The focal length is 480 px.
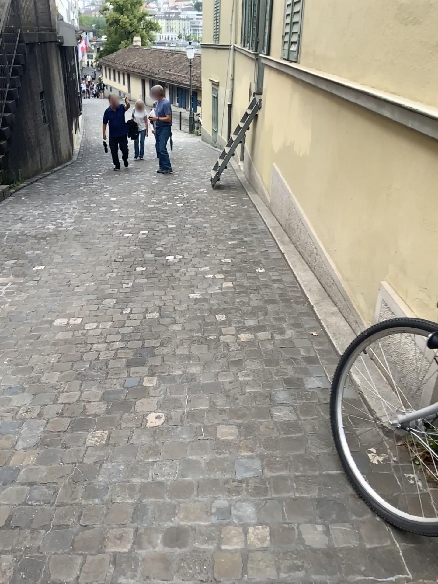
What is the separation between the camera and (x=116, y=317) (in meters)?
3.25

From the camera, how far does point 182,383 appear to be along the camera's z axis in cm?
246

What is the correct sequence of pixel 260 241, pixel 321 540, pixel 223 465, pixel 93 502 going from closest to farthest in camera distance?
pixel 321 540 → pixel 93 502 → pixel 223 465 → pixel 260 241

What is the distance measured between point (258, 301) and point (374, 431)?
1.55 metres

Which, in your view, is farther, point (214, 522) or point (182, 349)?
point (182, 349)

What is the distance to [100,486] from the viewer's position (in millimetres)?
1825

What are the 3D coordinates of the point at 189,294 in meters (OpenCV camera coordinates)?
(-0.21, 0.06, 3.61)

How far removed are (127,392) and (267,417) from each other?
0.71m

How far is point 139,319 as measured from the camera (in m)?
3.20

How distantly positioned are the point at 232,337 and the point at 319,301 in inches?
30.0

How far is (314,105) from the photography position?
3.96 m

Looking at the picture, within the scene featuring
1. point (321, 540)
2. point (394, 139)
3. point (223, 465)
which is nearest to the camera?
point (321, 540)

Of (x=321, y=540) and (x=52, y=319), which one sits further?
(x=52, y=319)

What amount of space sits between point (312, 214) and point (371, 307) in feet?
5.17

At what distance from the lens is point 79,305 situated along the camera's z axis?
3.44 meters

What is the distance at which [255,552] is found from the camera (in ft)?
5.12

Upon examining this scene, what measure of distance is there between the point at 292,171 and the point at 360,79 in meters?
1.96

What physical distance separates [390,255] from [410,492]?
110cm

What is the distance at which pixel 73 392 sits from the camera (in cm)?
242

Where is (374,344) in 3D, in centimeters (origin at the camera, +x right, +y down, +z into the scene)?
(80, 30, 247)

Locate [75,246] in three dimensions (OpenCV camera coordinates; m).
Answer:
(-1.43, -0.39, 4.86)

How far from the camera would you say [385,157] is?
2.44 meters
